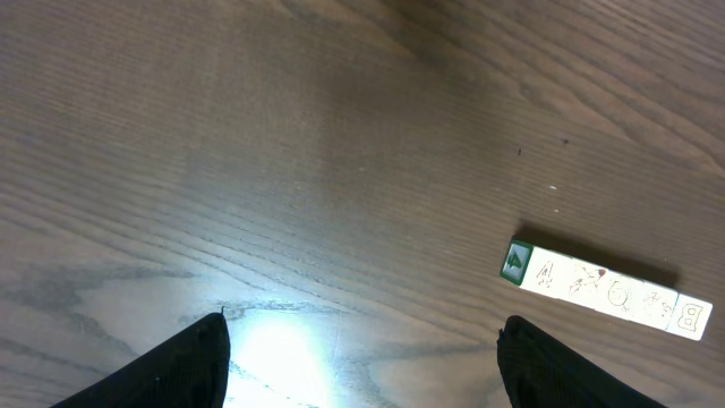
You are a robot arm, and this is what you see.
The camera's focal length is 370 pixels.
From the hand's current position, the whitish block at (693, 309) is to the right.
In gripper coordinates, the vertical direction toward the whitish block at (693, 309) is down.
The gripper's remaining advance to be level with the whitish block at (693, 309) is 135 mm.
